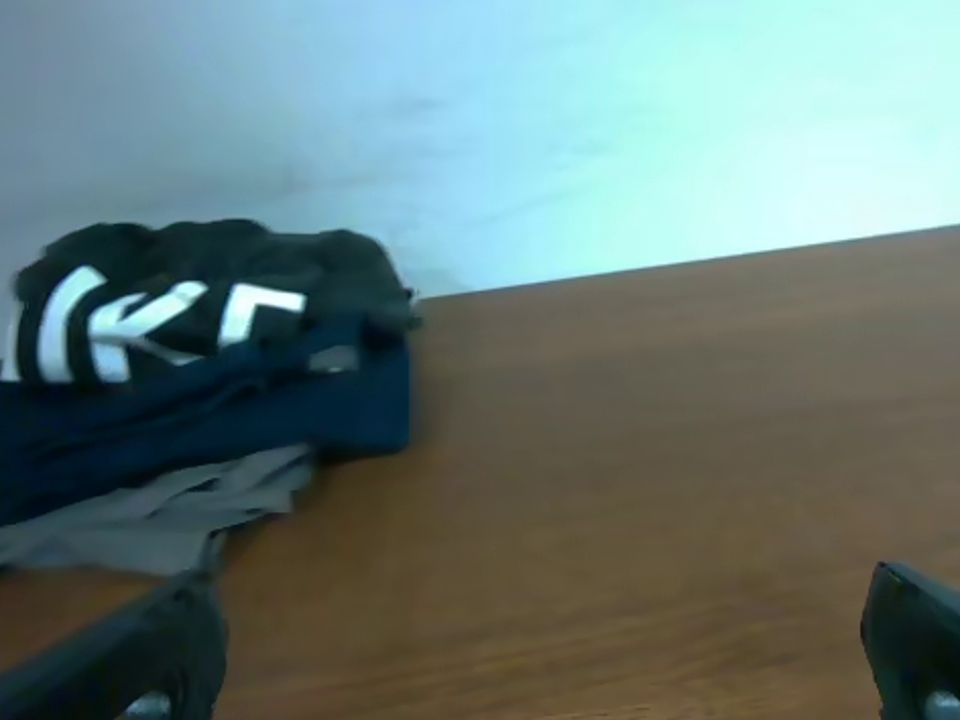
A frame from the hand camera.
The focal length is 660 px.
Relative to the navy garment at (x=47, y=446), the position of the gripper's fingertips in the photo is lower.
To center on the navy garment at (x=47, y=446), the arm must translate left.
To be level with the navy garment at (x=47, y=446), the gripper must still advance 21.9 centimetres.
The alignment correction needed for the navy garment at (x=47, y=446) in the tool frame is 26.4 centimetres left and 11.6 centimetres down.
